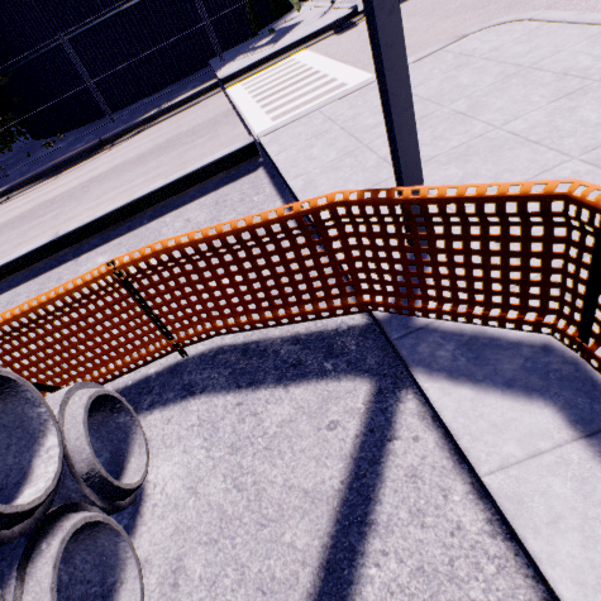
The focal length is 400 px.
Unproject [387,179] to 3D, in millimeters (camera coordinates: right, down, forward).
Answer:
(1075, -1487, 5295)

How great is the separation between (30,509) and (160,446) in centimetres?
147

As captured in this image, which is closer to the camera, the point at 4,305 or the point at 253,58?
the point at 4,305

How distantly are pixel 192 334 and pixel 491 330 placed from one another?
8.87 feet

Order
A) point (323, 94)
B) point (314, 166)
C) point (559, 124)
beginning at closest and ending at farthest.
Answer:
point (559, 124), point (314, 166), point (323, 94)

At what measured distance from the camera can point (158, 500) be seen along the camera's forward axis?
303 cm

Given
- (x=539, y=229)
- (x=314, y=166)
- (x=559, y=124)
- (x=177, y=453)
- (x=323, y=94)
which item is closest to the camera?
(x=177, y=453)

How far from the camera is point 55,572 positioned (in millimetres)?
1948

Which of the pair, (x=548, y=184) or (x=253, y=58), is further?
(x=253, y=58)

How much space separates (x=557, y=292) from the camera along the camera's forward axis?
10.3 feet

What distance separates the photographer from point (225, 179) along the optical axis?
866 cm

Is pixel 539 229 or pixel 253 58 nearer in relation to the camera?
pixel 539 229

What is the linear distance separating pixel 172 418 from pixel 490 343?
2764mm

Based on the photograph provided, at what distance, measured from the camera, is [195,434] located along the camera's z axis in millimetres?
3412

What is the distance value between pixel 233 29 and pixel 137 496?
20382 millimetres

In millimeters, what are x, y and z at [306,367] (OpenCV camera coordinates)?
(49, 612, 3578)

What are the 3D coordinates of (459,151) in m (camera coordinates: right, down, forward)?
(1.91, -1.77, 5.19)

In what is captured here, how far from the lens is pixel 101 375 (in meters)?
4.08

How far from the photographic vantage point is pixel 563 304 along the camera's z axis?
106 inches

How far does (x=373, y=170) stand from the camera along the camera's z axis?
5.60 m

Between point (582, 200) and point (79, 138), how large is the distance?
19.6 meters

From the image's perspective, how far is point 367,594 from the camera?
7.07 feet

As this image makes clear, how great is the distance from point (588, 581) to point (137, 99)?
21.3 m
